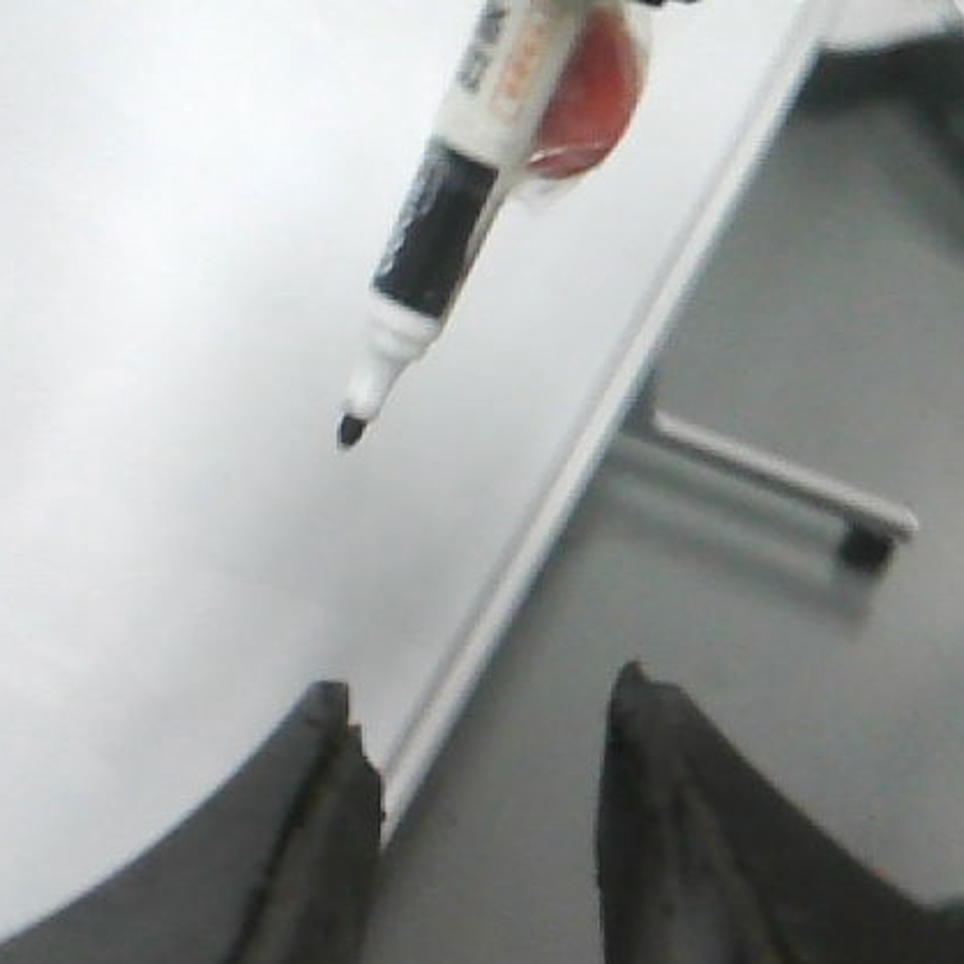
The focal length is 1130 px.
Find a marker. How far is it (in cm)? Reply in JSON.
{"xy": [522, 44], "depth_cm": 16.8}
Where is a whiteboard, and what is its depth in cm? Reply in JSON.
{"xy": [70, 540], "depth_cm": 32.2}
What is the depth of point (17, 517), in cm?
31.3
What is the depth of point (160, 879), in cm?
8.3
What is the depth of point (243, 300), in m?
0.349
